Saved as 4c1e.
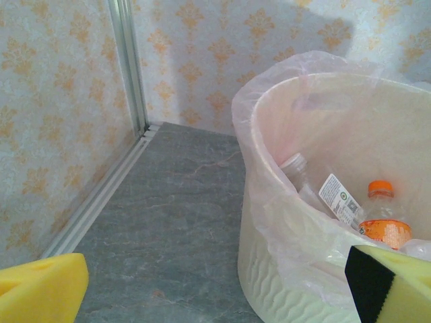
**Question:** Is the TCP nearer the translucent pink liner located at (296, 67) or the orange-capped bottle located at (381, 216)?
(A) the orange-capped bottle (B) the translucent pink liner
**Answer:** (B) the translucent pink liner

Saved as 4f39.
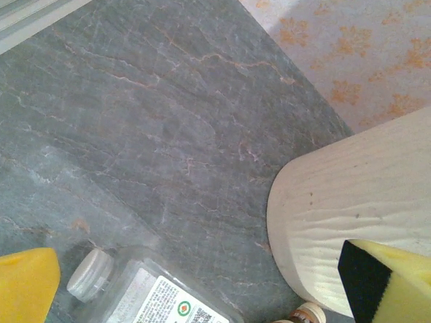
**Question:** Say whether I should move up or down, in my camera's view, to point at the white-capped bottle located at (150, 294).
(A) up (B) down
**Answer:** (B) down

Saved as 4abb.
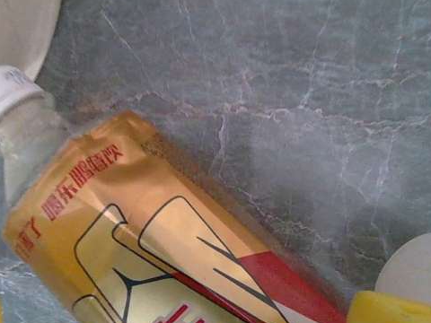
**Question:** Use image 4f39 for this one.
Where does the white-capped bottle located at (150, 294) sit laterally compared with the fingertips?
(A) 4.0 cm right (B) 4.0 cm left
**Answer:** (B) 4.0 cm left

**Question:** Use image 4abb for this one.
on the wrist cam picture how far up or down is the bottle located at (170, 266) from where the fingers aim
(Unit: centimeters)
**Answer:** 0.7 cm up.

